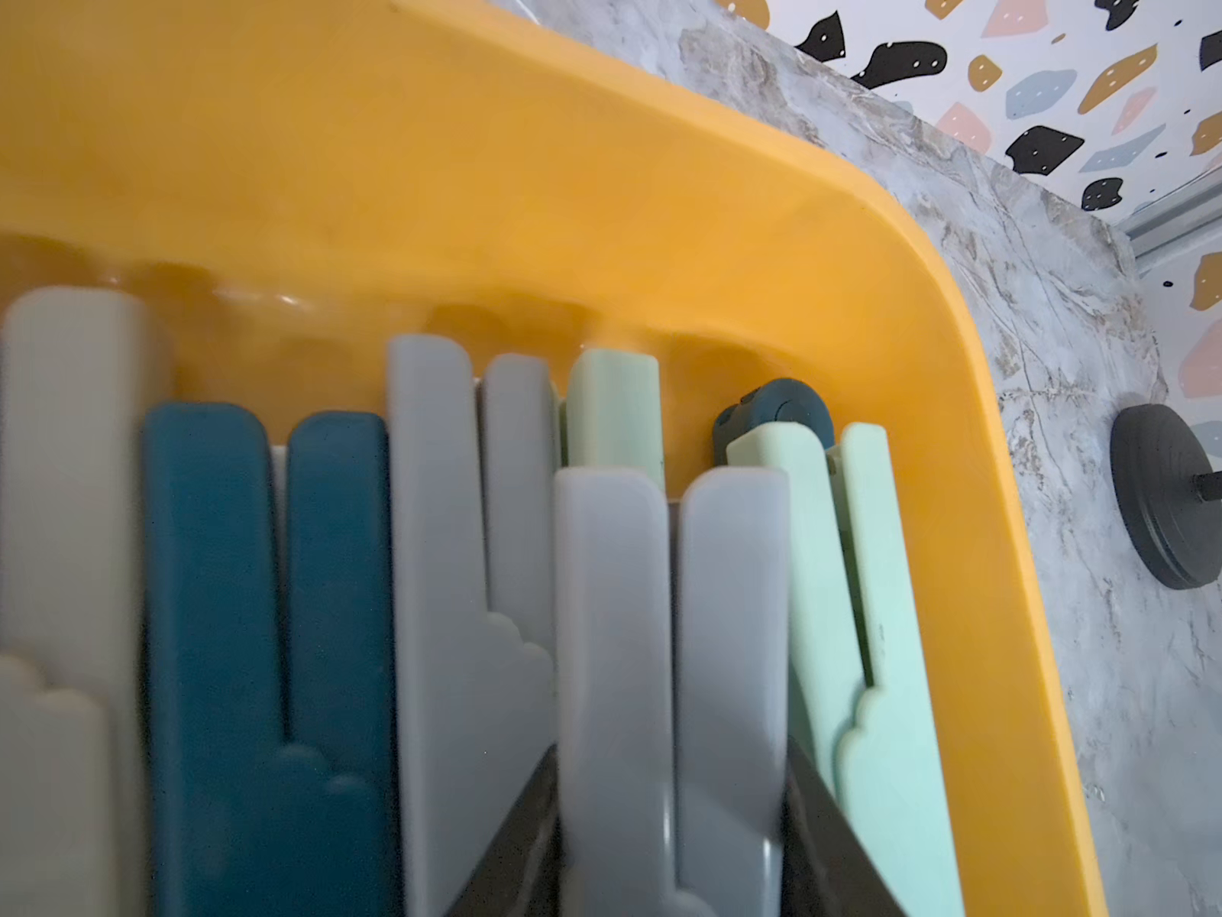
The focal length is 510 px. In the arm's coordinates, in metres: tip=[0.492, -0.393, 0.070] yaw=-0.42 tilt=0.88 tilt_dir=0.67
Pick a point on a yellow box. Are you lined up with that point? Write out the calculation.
Yellow box: at (809, 239)
Going straight down, the gripper lands at: (577, 731)
Offset right in the picture: about 0.032 m
Offset up in the picture: about 0.108 m
Picture right, in the arm's axes = (cos(yaw), sin(yaw)) = (cos(-0.42), sin(-0.42)) = (0.913, -0.408)
Picture up, in the arm's axes = (-sin(yaw), cos(yaw)) = (0.408, 0.913)
Move = offset right * picture right + offset up * picture up = 0.032 * (0.913, -0.408) + 0.108 * (0.408, 0.913) = (0.073, 0.086) m
Target = tip + move = (0.492, -0.393) + (0.073, 0.086) = (0.565, -0.307) m
Length of the move = sqrt(0.073^2 + 0.086^2) = 0.113 m
Lined up (within 0.02 m)? 0.113 >= 0.02, so no
